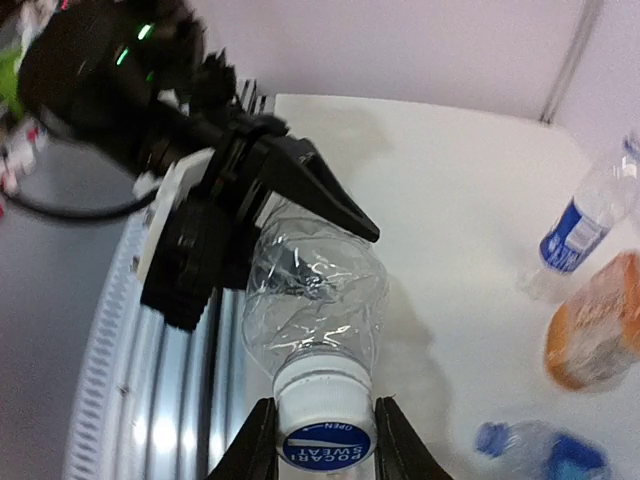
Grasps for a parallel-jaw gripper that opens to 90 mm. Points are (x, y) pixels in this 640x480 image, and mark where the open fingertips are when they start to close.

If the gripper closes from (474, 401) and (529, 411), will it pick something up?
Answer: No

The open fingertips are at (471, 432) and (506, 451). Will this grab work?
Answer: Yes

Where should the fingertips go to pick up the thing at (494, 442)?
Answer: [[471, 429], [508, 446]]

